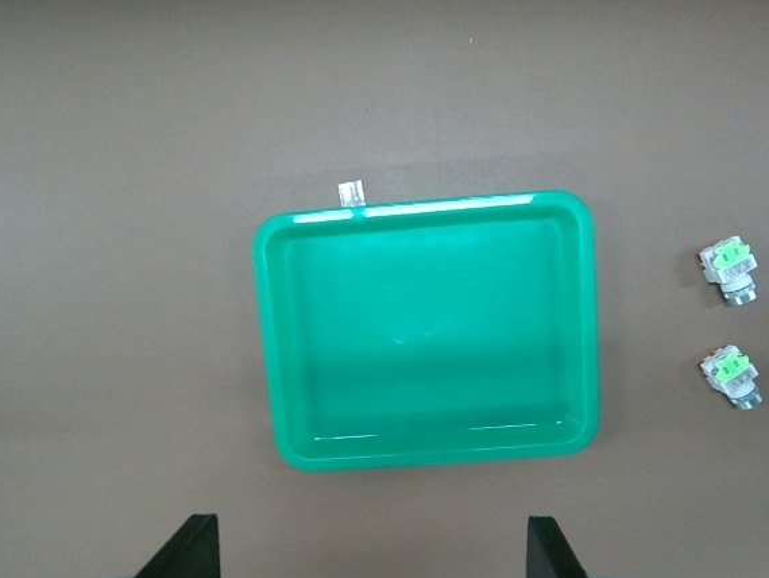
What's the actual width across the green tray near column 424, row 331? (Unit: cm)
33.2 cm
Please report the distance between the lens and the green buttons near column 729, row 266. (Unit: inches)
20.3 in
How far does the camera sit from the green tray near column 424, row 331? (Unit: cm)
54.7 cm
